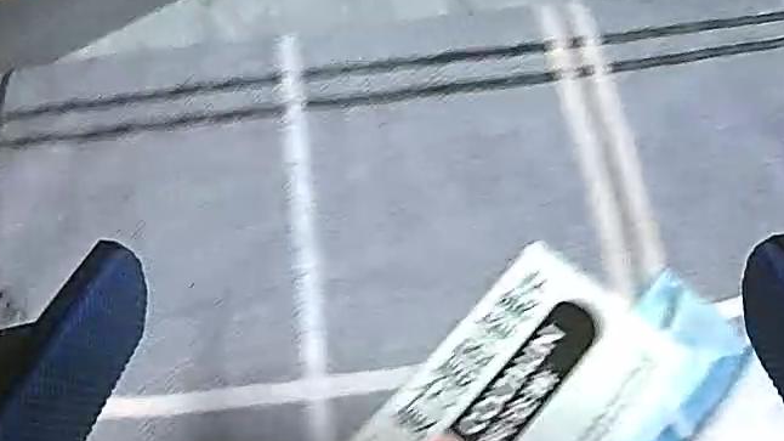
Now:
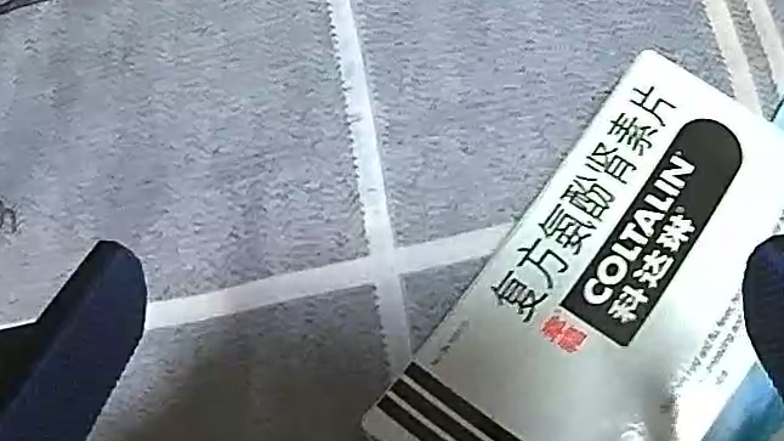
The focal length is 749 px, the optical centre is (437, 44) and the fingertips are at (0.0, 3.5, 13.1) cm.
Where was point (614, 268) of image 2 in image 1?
[488, 408]
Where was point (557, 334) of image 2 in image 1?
out of view
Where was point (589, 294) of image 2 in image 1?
[466, 426]
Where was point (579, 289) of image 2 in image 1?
[459, 421]
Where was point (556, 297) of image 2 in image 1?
[441, 425]
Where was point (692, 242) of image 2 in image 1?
[553, 392]
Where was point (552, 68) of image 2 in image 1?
[463, 248]
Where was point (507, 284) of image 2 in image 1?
[406, 412]
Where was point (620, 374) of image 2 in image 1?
out of view
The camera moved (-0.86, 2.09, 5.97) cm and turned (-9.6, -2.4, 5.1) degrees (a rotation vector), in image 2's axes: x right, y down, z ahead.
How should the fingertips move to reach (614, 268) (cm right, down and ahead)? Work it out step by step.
Same point in image 1: (488, 408)
Lens distortion: noticeable, but triangulation still works here
Corrected for the turn = (488, 408) rotated by (9.6, 2.4, -5.1) degrees = (540, 258)
Shift in x = 540 − 614 = -74 px
Pixels from centre = 540 − 437 = 103 px
Depth = (focal length × move right − pixels from centre × move ahead) ÷ shift = (749 × (-0.86) − 103 × 5.97) ÷ (-74) = (-644.14 − 614.91) ÷ (-74) = -1259.05 ÷ (-74) = 17.0 cm
Right of the camera ≈ 4.3 cm
Down from the camera ≈ 5.3 cm
Offset = (right, down, depth) − fingertips = (4.3, 5.3, 17.0) − (0.0, 3.5, 13.1) = (4.3, 1.8, 3.9) cm
Is that point where the fingertips would close? no
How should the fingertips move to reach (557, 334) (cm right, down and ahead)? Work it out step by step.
Same point in image 1: out of view, so can't triangulate
Depth by eye ≈ 16.8 cm
Right of the camera ≈ 2.9 cm
Down from the camera ≈ 6.9 cm
Offset = (right, down, depth) − fingertips = (2.9, 6.9, 16.8) − (0.0, 3.5, 13.1) = (2.9, 3.4, 3.7) cm
Is that point where the fingertips would close? no
